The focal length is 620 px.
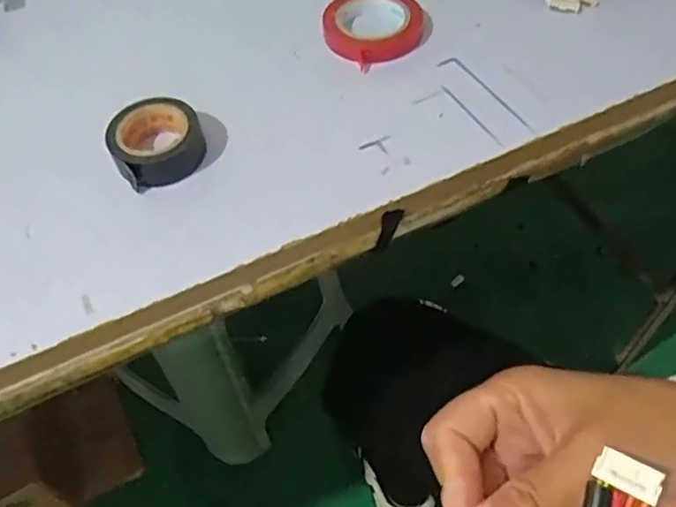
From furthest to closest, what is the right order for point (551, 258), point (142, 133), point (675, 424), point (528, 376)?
point (551, 258)
point (142, 133)
point (528, 376)
point (675, 424)

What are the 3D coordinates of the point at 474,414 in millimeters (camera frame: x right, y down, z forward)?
(53, 63, 241)

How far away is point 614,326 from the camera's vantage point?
115.9 centimetres

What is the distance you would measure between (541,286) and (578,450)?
0.99 metres

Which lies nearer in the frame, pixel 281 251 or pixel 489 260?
pixel 281 251

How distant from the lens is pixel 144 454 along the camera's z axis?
3.300 feet

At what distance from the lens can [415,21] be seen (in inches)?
14.61

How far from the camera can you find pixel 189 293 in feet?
0.93

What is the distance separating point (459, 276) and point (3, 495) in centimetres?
81.6

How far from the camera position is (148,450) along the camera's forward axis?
100.9cm

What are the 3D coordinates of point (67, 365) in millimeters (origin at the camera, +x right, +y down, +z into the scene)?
(-122, 51, 280)

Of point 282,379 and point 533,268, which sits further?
point 533,268

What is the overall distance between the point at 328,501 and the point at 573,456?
80.8 centimetres

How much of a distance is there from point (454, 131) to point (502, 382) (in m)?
0.36

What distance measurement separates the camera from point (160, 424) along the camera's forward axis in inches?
40.03

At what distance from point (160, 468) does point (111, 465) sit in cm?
7.6

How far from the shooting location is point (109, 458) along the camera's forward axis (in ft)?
3.16

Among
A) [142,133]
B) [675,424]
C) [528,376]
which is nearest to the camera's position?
[675,424]

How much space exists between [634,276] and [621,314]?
0.09m

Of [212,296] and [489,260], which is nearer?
[212,296]

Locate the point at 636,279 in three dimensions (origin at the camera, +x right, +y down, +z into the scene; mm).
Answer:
(521, 45, 1082)

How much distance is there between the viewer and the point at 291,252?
29.6 cm

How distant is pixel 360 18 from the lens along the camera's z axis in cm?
39.0
